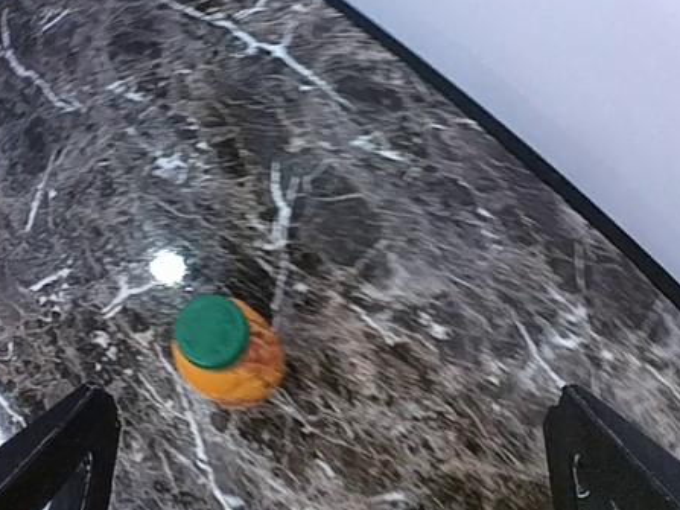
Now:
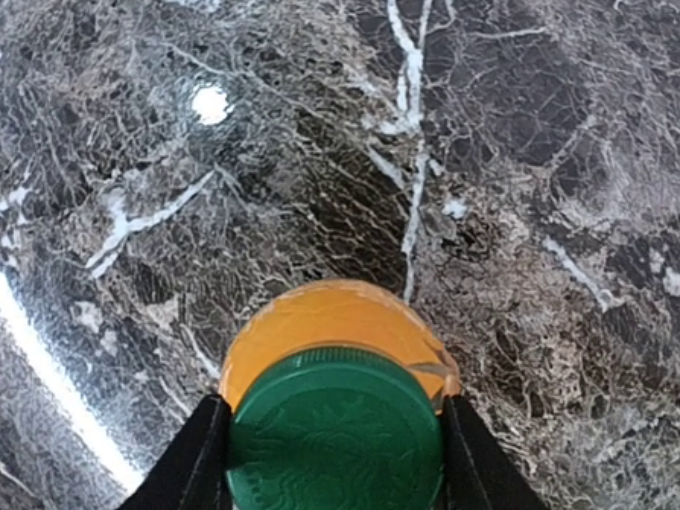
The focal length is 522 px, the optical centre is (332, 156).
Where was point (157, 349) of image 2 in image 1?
[139, 356]
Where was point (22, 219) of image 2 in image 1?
[65, 286]
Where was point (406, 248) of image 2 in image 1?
[274, 307]
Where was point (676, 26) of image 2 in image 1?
[447, 186]
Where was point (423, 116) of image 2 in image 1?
[287, 241]
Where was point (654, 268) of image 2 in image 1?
[423, 322]
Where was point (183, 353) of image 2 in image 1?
[153, 359]
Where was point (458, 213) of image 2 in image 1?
[302, 290]
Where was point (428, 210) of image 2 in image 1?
[286, 288]
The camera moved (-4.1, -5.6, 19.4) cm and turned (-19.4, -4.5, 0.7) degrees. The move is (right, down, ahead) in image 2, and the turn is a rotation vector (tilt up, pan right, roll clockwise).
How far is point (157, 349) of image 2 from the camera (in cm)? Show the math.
In image 1: (139, 356)
Lens distortion: too large to triangulate
Estimated depth ~ 19.6 cm
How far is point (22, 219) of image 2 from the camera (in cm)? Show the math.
In image 1: (65, 286)
Lens distortion: too large to triangulate
Estimated depth ~ 21.0 cm
